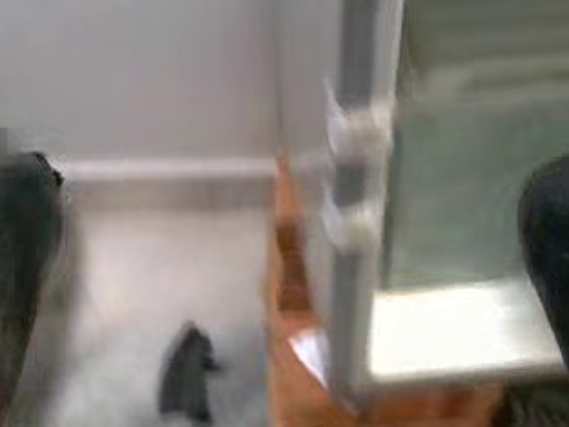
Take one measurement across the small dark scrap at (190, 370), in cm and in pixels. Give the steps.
Real span ≈ 11.3 cm
Endpoints: (183, 416), (198, 326)
Span in the image = √((198 − 183)² + (416 − 326)²) = 91 px
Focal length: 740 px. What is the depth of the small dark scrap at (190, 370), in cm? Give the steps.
Depth = focal length × real span ÷ span in the image = 740 × 11.3 ÷ 91 = 91.9 cm
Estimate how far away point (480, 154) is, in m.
0.550
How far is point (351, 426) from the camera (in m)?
0.700
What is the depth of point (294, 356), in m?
0.691
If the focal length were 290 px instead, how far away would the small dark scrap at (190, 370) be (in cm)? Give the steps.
Depth = focal length × real span ÷ span in the image = 290 × 11.3 ÷ 91 = 36.0 cm
